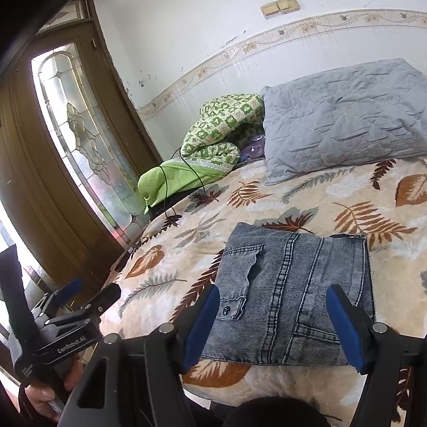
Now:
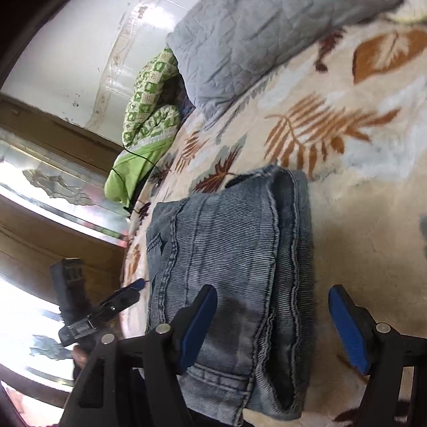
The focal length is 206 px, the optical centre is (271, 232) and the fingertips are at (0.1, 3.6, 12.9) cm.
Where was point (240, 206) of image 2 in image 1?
[342, 248]
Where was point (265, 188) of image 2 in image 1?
[360, 245]
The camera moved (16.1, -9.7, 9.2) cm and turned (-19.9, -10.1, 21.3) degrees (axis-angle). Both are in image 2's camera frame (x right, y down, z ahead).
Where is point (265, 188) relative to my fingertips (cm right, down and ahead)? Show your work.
In image 1: (360, 245)
Lens distortion: too large to triangulate
Depth ~ 14.2 cm
Right of the camera = (x - centre x) * depth / focal length = (265 - 271) * 14.2 / 206 = -0.4 cm
Down from the camera = (y - centre y) * depth / focal length = (188 - 232) * 14.2 / 206 = -3.0 cm
Offset = (right, down, depth) - fingertips = (-0.4, -3.0, 14.2) - (0.1, 3.6, 12.9) = (-0.5, -6.6, 1.3) cm
Between the fingers? no
